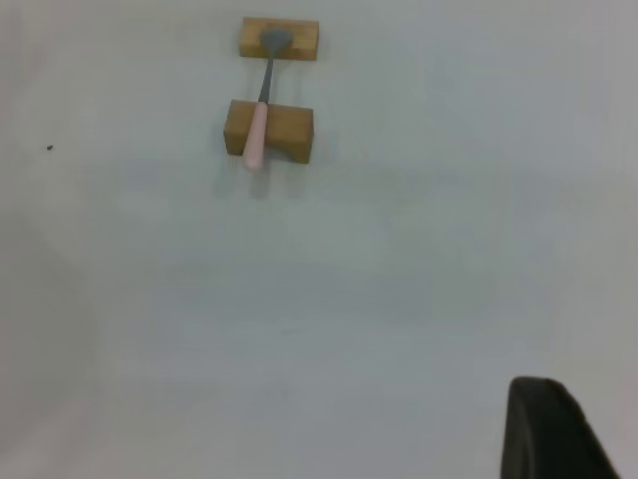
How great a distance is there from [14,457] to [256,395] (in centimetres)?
14.6

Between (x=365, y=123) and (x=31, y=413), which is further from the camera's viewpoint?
(x=365, y=123)

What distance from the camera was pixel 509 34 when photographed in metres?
0.61

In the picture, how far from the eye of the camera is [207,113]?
567 millimetres

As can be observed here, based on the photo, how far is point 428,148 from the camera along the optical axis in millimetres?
556

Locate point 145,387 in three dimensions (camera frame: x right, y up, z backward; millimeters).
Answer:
(-107, -92, -469)

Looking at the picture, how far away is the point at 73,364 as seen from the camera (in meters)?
0.48

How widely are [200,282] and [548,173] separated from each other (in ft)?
0.85

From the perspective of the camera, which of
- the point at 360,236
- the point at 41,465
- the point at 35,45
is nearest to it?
the point at 41,465

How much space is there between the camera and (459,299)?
0.50 meters

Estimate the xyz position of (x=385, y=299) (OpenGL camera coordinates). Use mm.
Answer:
(44, -40, -500)

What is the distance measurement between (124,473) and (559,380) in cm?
27.0

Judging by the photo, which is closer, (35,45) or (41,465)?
(41,465)

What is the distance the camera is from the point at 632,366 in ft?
1.58

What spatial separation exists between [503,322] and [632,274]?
9.6 centimetres

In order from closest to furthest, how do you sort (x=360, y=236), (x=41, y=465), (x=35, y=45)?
(x=41, y=465) → (x=360, y=236) → (x=35, y=45)

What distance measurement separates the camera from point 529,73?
590 mm

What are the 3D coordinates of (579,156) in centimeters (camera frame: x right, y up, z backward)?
(18.9, 6.0, -55.5)

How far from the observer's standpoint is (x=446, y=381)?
1.560ft

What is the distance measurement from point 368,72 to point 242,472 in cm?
31.3

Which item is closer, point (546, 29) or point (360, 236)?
point (360, 236)

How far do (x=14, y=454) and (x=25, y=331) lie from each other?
77mm

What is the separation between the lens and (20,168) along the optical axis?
54.1 centimetres
